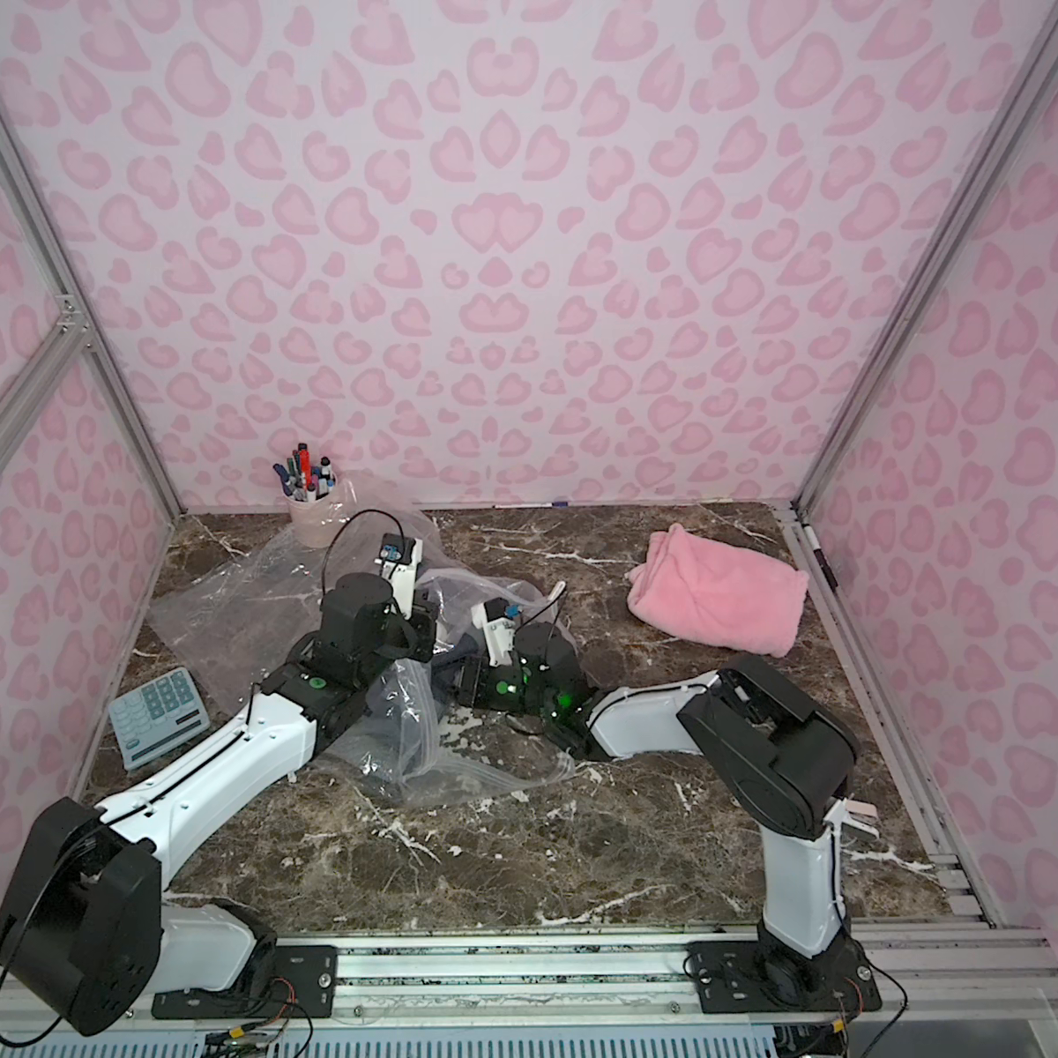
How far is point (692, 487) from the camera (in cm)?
125.2
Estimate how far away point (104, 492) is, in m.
1.060
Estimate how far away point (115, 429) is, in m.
1.086
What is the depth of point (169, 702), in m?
0.964
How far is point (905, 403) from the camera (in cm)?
100.8
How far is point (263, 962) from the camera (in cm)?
65.9
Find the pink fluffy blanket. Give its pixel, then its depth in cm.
(702, 590), 106.2 cm
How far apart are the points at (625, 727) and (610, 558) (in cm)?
50.8
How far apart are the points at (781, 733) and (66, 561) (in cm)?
93.3
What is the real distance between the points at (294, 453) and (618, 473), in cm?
58.7
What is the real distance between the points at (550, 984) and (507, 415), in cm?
82.3
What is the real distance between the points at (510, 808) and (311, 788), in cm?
27.1
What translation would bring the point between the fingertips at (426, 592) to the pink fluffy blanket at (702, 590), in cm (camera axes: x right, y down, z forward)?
43.4, 0.6, 22.1
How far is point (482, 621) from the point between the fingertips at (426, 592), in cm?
9.2
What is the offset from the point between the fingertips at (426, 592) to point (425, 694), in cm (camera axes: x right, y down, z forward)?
0.1, 12.0, -4.5
